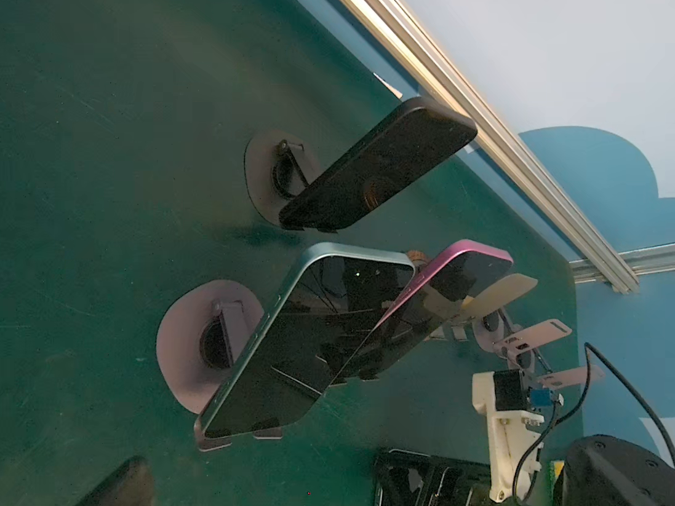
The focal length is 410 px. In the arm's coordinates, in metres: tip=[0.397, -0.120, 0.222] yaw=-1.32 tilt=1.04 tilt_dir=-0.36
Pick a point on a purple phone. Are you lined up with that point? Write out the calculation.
Purple phone: pixel (470, 265)
Going straight down, the gripper lands at: (98, 423)
Error right in the picture ≈ 0.140 m
Error up in the picture ≈ 0.079 m
Picture right, in the arm's axes = (cos(yaw), sin(yaw)) = (cos(-1.32), sin(-1.32)) = (0.248, -0.969)
Picture up, in the arm's axes = (-sin(yaw), cos(yaw)) = (0.969, 0.248)
Move = error right × picture right + error up × picture up = 0.140 × (0.248, -0.969) + 0.079 × (0.969, 0.248) = (0.111, -0.116) m
New position = tip + move = (0.397, -0.120) + (0.111, -0.116) = (0.508, -0.236) m
Distance to move = √(0.111² + (-0.116)²) = 0.161 m
Lined up (within 0.02 m)? 0.161 ≥ 0.02, so no
